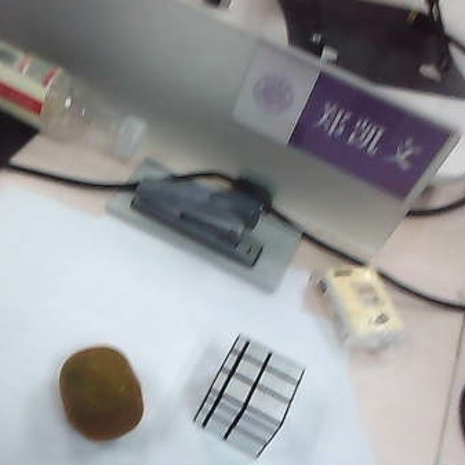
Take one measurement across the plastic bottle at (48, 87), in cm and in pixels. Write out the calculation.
True span ~ 6.2 cm
Edge pixels: (30, 123), (59, 67)
Apparent span = sqrt((59 - 30)**2 + (123 - 67)**2) = 63 px
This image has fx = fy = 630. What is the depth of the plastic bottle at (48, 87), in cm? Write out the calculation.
Depth = focal length * true span / apparent span = 630 * 6.2 / 63 = 62.0 cm
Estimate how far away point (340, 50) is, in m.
0.764
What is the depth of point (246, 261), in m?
0.603
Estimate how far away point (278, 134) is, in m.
0.594
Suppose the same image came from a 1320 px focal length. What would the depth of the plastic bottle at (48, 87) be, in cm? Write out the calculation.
Depth = focal length * true span / apparent span = 1320 * 6.2 / 63 = 129.9 cm
